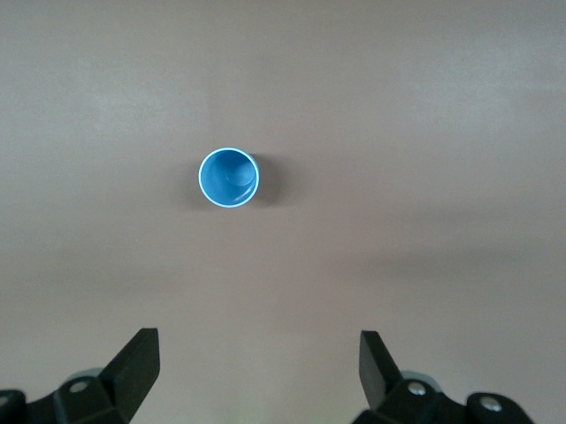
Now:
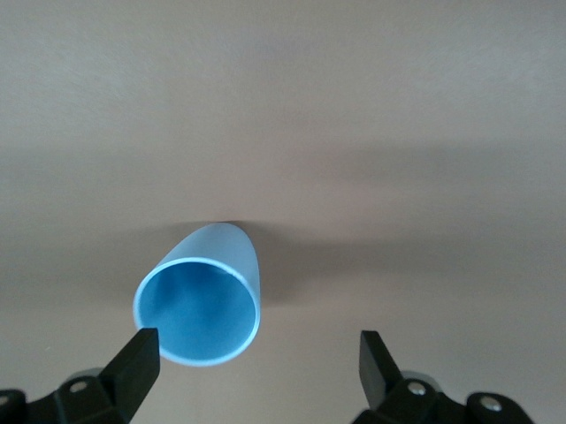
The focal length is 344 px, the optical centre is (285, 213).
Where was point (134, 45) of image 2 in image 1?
[192, 59]
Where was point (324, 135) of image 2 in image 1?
[292, 101]
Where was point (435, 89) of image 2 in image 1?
[350, 73]
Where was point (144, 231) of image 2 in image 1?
[195, 161]
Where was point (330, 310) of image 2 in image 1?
[304, 207]
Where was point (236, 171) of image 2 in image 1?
[246, 124]
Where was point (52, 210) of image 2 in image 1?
[145, 151]
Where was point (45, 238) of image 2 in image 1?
[140, 168]
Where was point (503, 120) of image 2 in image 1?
[391, 88]
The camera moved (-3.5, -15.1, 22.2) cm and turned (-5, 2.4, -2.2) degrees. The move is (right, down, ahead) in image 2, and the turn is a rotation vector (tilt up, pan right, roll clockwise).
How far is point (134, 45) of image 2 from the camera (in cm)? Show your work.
In image 1: (192, 59)
Lens distortion: small
With the camera's turn undone = (192, 59) rotated by (5, -2.4, 2.2) degrees = (179, 15)
Disparity in x = 179 - 134 = 45 px
Pixels from centre = 179 - 285 = -106 px
Depth = (focal length * move right - pixels from centre * move ahead) / disparity = (344 * (-3.5) - (-106) * 22.2) / 45 = (-1204 - (-2353.2)) / 45 = 1149.2 / 45 = 25.5 cm
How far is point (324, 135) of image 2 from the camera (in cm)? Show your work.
In image 1: (292, 101)
Lens distortion: small
With the camera's turn undone = (292, 101) rotated by (5, -2.4, 2.2) degrees = (283, 67)
Disparity in y = 67 - 135 = -68 px
Pixels from centre = 67 - 213 = -146 px
Depth = (focal length * move down - pixels from centre * move ahead) / disparity = (344 * (-15.1) - (-146) * 22.2) / (-68) = (-5194.4 - (-3241.2)) / (-68) = -1953.2 / (-68) = 28.7 cm
